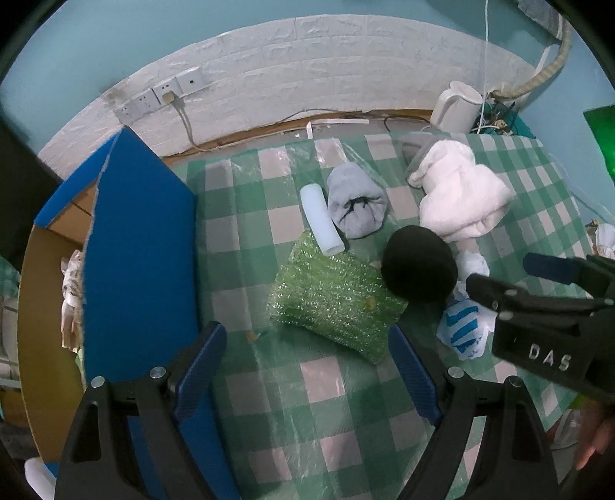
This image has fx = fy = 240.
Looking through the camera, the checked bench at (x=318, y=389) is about 16.5 cm away.
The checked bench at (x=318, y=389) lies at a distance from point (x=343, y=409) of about 2.8 cm.
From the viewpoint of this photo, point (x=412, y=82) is 57.5 cm away.
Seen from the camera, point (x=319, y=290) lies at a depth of 18.3 cm.
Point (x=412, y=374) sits 7.9 cm from the camera.
